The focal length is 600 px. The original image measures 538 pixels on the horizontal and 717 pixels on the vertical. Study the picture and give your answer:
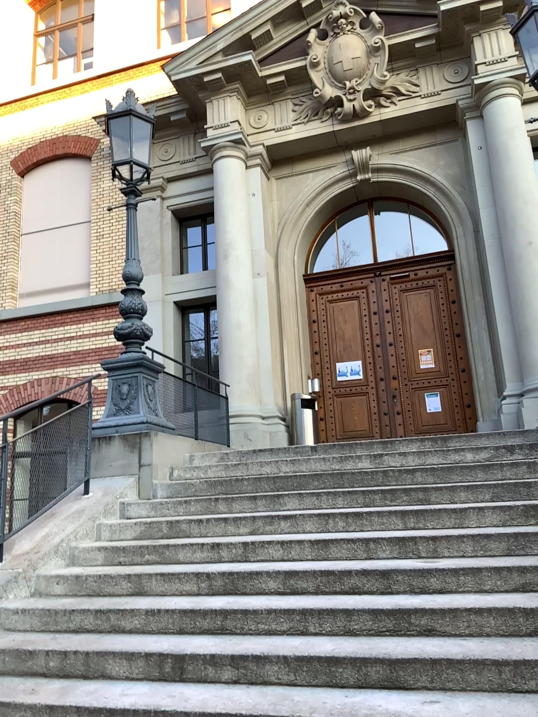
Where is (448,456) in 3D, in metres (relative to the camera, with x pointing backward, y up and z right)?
(-4.70, -0.83, 1.42)

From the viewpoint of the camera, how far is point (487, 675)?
2438 millimetres

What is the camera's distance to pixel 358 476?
468 cm

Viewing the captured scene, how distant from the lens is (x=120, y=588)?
3600 mm

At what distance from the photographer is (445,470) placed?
4.49 metres

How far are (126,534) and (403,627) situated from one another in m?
2.22

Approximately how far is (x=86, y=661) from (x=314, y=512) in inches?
71.4

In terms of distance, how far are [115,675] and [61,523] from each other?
1708mm

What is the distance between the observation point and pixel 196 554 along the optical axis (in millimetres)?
3861

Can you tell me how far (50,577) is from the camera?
3836 mm

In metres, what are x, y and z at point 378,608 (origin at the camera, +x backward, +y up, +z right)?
(-2.99, -1.29, 0.55)

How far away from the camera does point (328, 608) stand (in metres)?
3.06

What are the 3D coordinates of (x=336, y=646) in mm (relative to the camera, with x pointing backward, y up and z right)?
(-2674, -1329, 307)

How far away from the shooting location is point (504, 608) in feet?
9.25

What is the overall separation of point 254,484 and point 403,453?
1.25 metres

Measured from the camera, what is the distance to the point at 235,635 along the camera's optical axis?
294 cm
